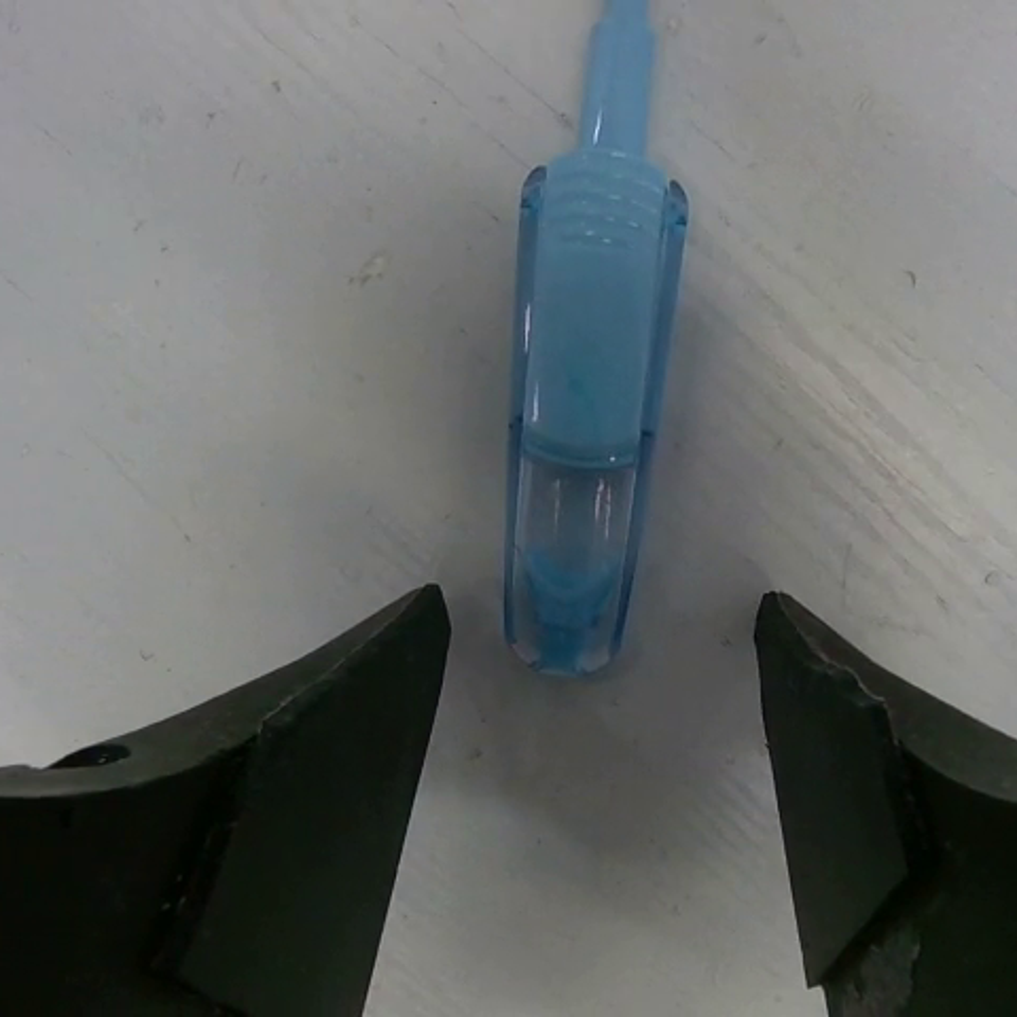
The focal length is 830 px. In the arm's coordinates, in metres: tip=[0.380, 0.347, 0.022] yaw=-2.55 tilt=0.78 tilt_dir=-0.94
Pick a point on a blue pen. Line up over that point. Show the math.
Blue pen: pixel (602, 212)
Where the gripper would land: (598, 613)
Gap right in the image ≈ 0.002 m
Gap up in the image ≈ 0.065 m
Image right, in the arm's axes = (cos(yaw), sin(yaw)) = (cos(-2.55), sin(-2.55)) = (-0.830, -0.558)
Image up, in the arm's axes = (-sin(yaw), cos(yaw)) = (0.558, -0.830)
Move = gap right × image right + gap up × image up = 0.002 × (-0.830, -0.558) + 0.065 × (0.558, -0.830) = (0.035, -0.055) m
Target = tip + move = (0.380, 0.347) + (0.035, -0.055) = (0.415, 0.292) m
Distance to move = √(0.035² + (-0.055)²) = 0.065 m
Lined up already (within 0.02 m)? 0.065 ≥ 0.02, so no
